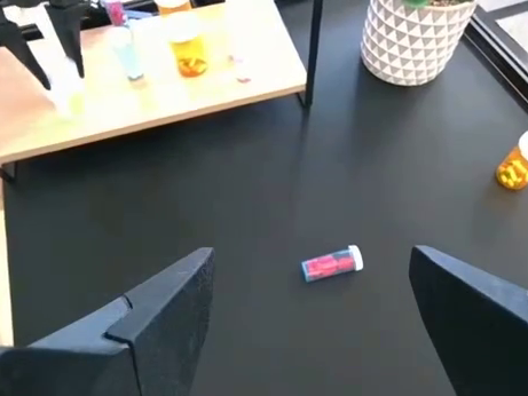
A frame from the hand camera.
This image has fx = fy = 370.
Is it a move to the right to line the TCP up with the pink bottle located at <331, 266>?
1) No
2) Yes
2
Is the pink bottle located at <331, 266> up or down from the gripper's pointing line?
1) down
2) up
1
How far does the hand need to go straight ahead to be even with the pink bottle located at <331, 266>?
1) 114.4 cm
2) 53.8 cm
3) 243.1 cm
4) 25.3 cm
4
